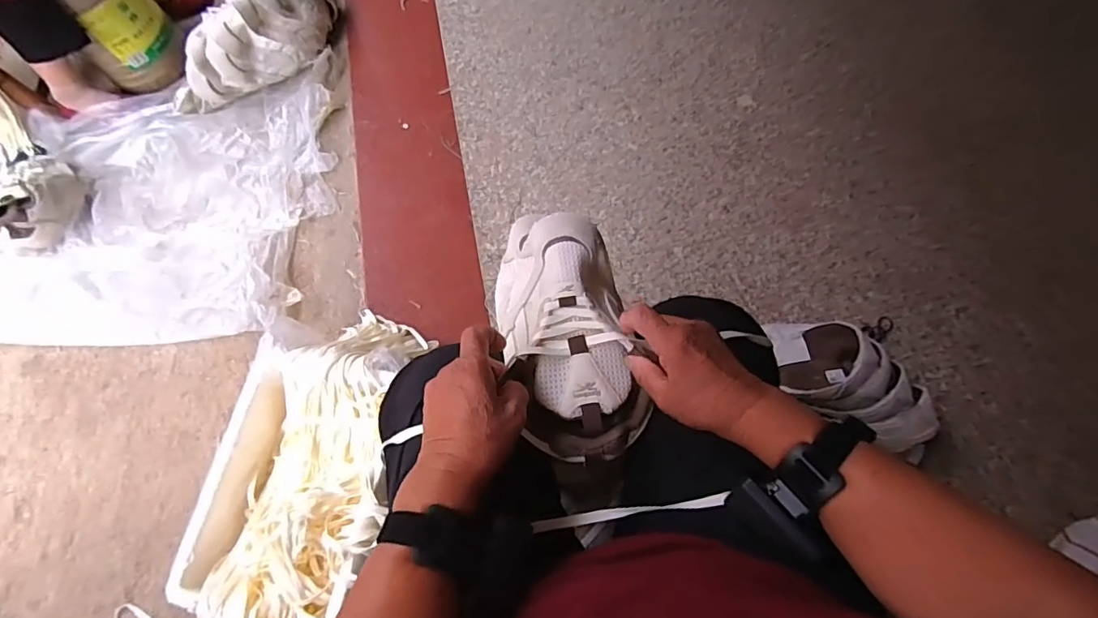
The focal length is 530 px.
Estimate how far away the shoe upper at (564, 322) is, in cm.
48.0
